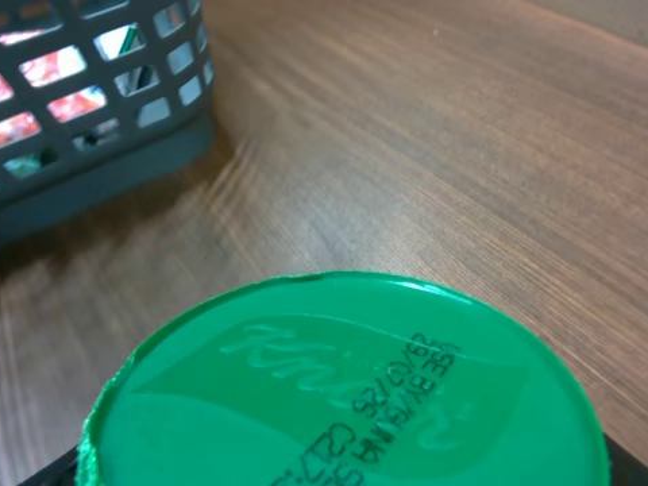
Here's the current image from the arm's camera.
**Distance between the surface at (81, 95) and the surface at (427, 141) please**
approx. 0.225 meters

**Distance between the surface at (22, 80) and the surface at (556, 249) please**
approx. 0.299 meters

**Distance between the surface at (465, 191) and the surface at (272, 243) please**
approx. 0.132 meters

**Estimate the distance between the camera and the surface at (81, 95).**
approx. 0.258 meters

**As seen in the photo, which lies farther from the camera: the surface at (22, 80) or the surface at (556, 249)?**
the surface at (556, 249)

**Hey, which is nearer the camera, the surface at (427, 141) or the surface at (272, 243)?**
the surface at (272, 243)

